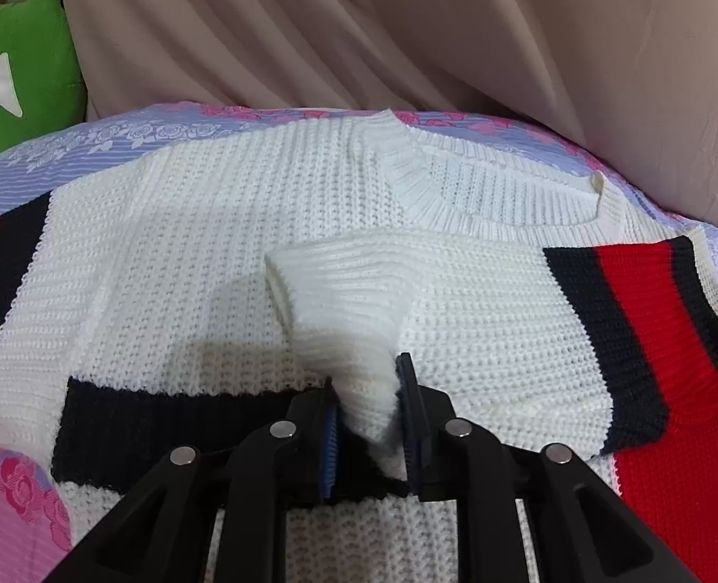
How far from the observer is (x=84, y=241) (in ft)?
0.458

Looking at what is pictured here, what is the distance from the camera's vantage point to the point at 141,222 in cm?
15.4

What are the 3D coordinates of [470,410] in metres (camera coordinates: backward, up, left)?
(-0.121, -0.047, -0.044)

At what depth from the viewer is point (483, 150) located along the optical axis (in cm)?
20.4

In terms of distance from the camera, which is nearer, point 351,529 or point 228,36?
point 351,529

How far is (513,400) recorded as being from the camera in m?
0.125

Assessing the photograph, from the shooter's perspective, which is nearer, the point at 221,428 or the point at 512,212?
the point at 221,428

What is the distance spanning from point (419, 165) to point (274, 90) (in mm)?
232

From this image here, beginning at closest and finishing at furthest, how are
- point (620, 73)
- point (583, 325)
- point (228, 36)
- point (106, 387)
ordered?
1. point (106, 387)
2. point (583, 325)
3. point (620, 73)
4. point (228, 36)

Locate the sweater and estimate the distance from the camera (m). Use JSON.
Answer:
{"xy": [196, 263], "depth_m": 0.146}

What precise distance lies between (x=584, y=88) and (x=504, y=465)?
1.105 ft

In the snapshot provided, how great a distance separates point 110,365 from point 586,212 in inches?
12.18

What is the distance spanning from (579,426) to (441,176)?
0.158 meters

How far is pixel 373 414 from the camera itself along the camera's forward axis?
4.30 inches

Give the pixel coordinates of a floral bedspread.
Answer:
[1, 497]

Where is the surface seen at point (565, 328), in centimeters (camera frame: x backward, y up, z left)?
(-14.6, -2.0, -10.5)

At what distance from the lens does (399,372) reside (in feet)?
0.388

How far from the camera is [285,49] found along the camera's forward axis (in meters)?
0.279

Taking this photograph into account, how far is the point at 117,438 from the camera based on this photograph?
0.097 meters
